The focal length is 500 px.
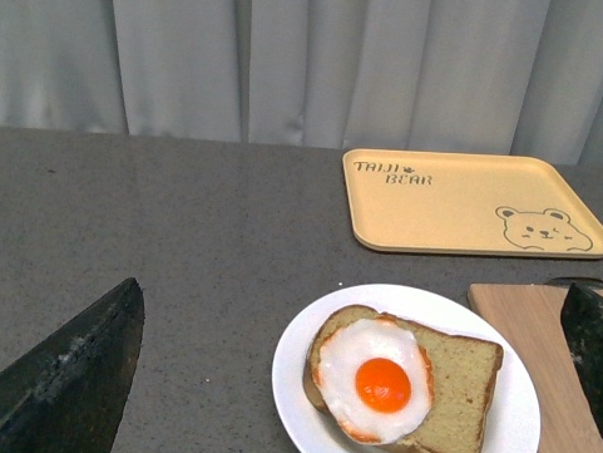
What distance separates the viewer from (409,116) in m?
0.720

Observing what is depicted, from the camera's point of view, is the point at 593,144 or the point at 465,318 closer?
the point at 465,318

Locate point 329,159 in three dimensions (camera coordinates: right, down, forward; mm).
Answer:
(41, -98, 736)

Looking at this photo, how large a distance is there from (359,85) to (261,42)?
14.6 centimetres

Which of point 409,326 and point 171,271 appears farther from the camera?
point 171,271

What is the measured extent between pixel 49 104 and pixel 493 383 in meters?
0.712

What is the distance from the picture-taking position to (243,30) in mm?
677

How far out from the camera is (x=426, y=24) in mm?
639

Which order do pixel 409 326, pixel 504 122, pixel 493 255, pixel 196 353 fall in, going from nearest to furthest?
pixel 409 326 < pixel 196 353 < pixel 493 255 < pixel 504 122

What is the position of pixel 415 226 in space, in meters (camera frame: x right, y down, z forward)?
(0.137, 0.000, 0.602)

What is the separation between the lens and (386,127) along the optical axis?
2.390 ft

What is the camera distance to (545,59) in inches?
27.24

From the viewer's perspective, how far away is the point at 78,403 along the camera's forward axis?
0.076 m

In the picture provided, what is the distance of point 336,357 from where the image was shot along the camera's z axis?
0.364 m

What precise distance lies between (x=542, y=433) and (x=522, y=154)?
51.1 centimetres

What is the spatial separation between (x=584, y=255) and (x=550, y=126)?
0.831 feet

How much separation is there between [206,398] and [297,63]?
46.6 centimetres

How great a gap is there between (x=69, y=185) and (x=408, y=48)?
47.8cm

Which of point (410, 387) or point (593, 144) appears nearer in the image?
point (410, 387)

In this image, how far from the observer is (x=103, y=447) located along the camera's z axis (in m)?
0.085

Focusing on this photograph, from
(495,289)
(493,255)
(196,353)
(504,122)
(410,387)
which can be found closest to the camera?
(410,387)

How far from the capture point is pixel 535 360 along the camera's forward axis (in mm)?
432

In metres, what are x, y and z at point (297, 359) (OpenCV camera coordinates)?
(-0.003, 0.104, 0.397)
